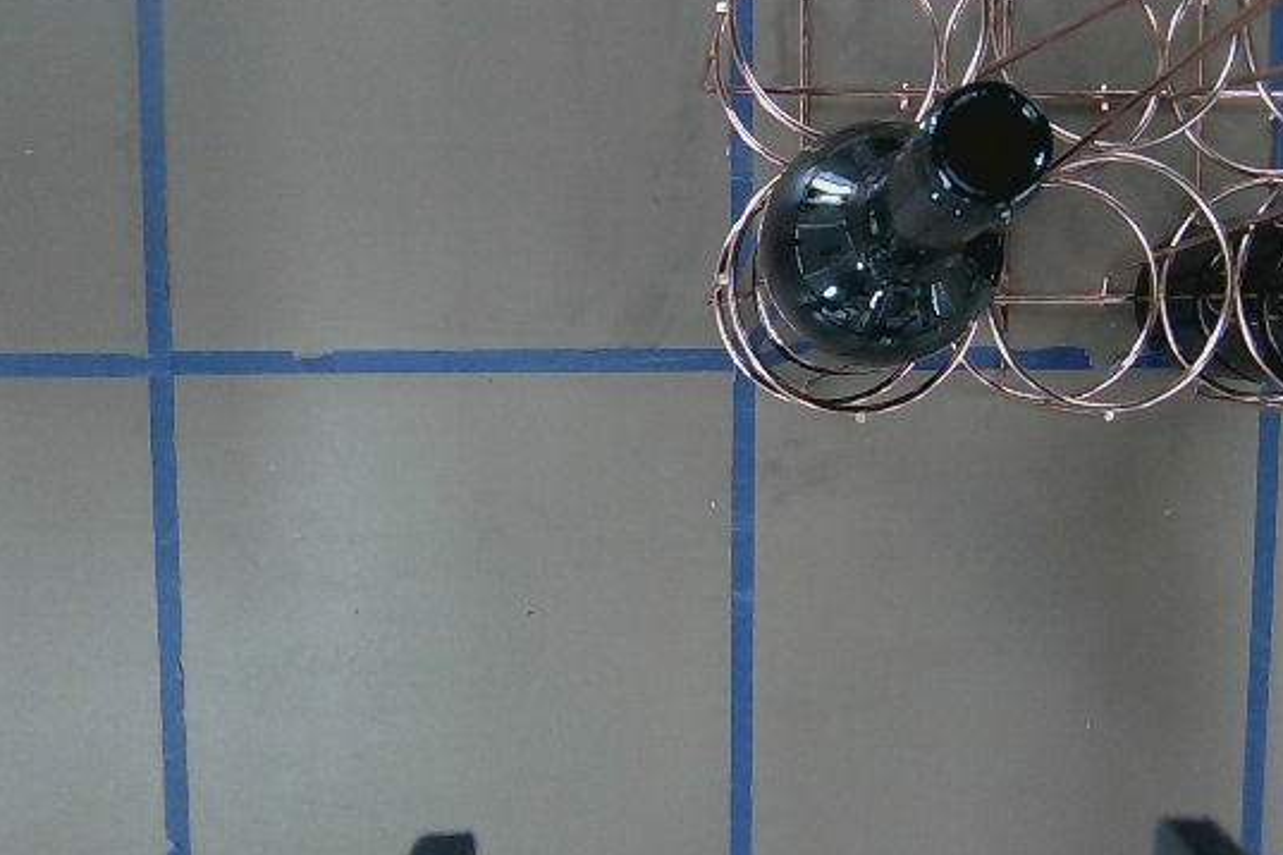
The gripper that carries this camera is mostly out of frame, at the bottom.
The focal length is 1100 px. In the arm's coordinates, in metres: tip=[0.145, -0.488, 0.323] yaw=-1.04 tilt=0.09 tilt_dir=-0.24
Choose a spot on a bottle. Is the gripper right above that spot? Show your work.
Bottle: pixel (882, 225)
Spot straight below the gripper: (711, 555)
Offset right in the picture ≈ 0.037 m
Offset up in the picture ≈ 0.110 m
Picture right, in the arm's axes = (cos(yaw), sin(yaw)) = (cos(-1.04), sin(-1.04)) = (0.506, -0.862)
Picture up, in the arm's axes = (-sin(yaw), cos(yaw)) = (0.862, 0.506)
Move = offset right * picture right + offset up * picture up = 0.037 * (0.506, -0.862) + 0.110 * (0.862, 0.506) = (0.114, 0.024) m
New position = tip + move = (0.145, -0.488) + (0.114, 0.024) = (0.259, -0.464) m
Length of the move = sqrt(0.114^2 + 0.024^2) = 0.116 m
Lined up (within 0.02 m)? 0.116 >= 0.02, so no
